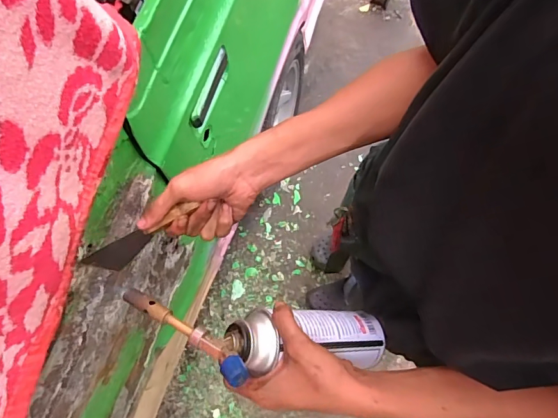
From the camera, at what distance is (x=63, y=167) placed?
0.353 m

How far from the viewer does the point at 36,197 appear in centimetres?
32.7

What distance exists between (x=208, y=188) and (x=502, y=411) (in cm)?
33.5

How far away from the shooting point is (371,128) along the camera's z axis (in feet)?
1.422

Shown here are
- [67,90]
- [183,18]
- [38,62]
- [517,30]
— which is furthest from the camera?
[183,18]

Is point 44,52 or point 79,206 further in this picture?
point 79,206

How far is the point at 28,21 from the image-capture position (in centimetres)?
28.3

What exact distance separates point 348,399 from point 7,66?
0.365 metres

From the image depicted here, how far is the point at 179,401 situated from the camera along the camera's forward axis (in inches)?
50.04

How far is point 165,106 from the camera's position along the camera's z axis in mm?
508

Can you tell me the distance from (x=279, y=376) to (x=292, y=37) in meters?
0.871

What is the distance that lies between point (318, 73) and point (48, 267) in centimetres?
140.4

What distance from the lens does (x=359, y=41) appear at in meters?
1.621

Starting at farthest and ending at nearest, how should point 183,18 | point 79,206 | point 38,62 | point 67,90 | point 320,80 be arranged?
1. point 320,80
2. point 183,18
3. point 79,206
4. point 67,90
5. point 38,62

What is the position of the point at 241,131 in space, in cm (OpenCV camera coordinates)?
(-12.0, -25.0, 132.9)

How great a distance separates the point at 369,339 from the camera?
0.458 meters

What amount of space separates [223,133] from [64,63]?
100.1 centimetres

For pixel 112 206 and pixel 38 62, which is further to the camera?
pixel 112 206

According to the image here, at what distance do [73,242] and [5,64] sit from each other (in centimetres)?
16.6

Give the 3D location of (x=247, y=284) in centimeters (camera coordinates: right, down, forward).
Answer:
(-10.2, 24.8, 136.5)

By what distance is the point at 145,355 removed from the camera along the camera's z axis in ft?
2.283

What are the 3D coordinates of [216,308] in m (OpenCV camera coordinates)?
(-0.201, 0.321, 1.337)

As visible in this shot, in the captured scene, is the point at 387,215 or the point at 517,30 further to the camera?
the point at 387,215
